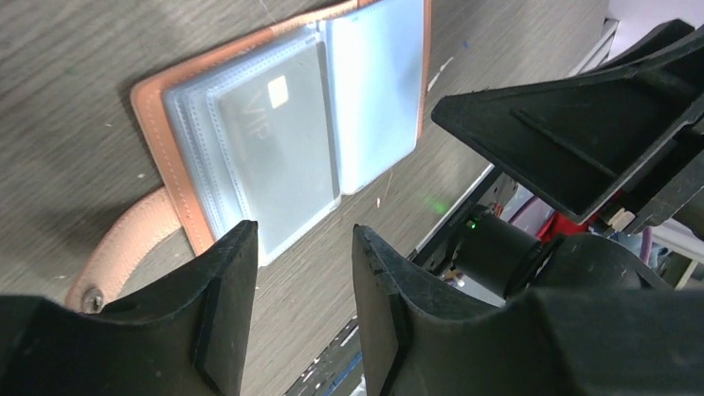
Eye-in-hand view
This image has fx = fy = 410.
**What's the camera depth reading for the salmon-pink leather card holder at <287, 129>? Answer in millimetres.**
170

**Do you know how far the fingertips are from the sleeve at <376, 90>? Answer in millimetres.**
84

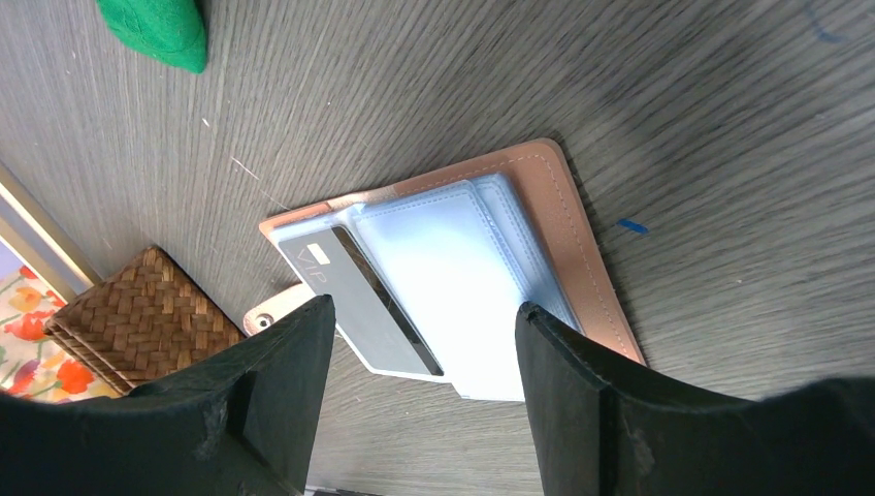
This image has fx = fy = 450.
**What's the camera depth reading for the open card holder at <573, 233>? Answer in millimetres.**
124

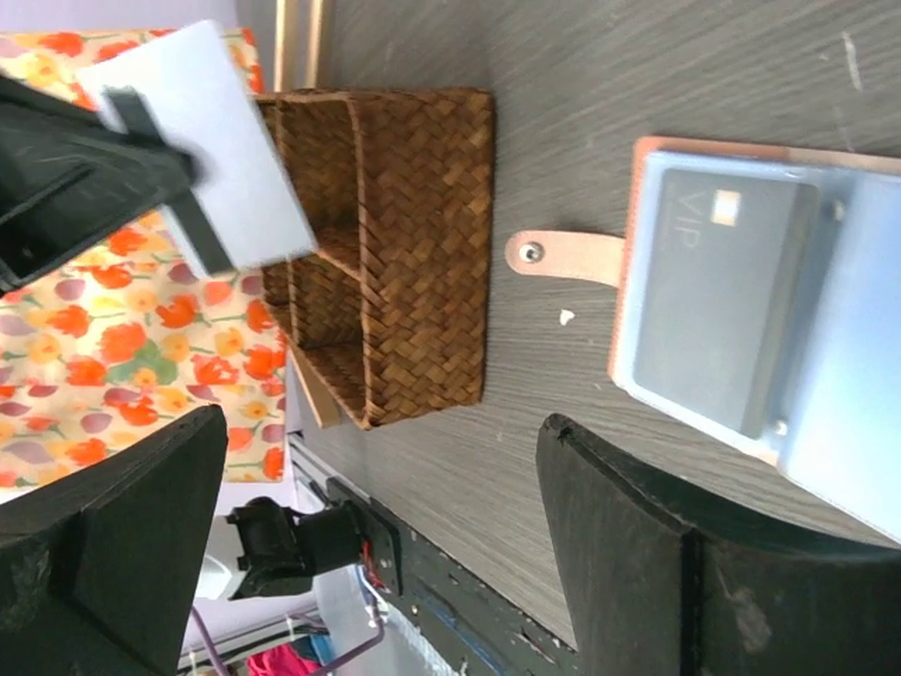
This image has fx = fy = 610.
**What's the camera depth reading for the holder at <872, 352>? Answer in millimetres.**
163

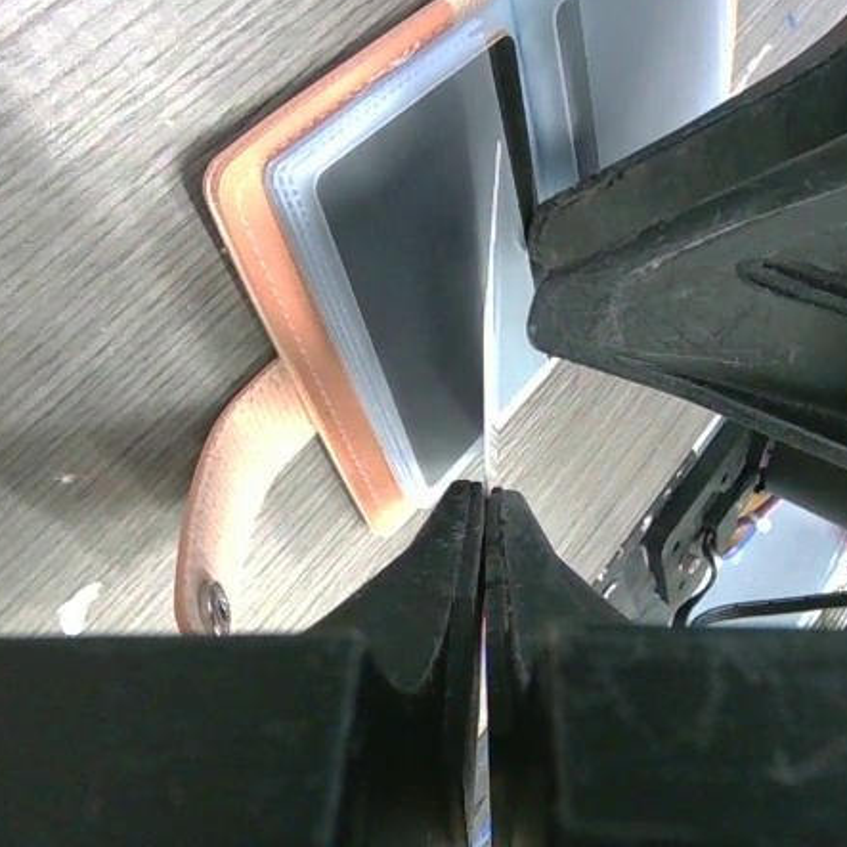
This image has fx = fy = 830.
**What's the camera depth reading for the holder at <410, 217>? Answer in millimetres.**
155

